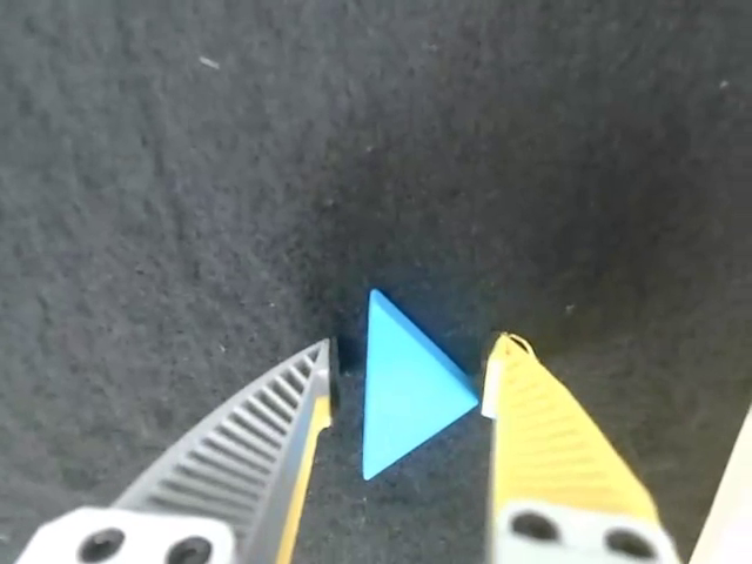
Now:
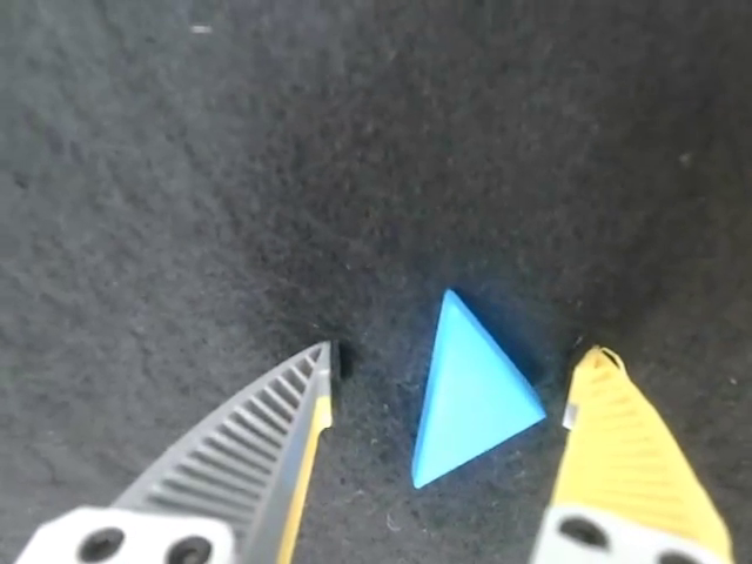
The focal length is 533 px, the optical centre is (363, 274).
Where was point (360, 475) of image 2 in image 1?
hidden
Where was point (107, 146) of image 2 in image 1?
[81, 126]
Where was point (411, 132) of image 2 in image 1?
[363, 213]
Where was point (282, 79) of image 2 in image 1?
[267, 131]
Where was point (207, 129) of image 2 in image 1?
[183, 147]
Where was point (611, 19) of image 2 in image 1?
[550, 186]
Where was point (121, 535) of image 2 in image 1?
on the gripper
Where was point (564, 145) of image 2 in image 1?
[482, 267]
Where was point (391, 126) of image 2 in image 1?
[348, 203]
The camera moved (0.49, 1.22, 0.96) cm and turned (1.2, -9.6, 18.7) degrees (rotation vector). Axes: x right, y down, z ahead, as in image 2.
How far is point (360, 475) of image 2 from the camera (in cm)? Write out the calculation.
In image 1: hidden, so can't triangulate
Estimated depth ≈ 12.1 cm
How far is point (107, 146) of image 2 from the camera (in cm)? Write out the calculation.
In image 1: (81, 126)
Lens distortion: small
Corrected for the turn = (81, 126) rotated by (-1.2, 9.6, -18.7) degrees = (159, 225)
Disparity in y = 225 - 146 = 79 px
Pixels from centre = 225 - 274 = -49 px
Depth = (focal length · move down - pixels from centre · move ahead) / disparity = (533 · 1.22 - (-49) · 0.96) / 79 = (650.26 - (-47.04)) / 79 = 697.3 / 79 = 8.8 cm
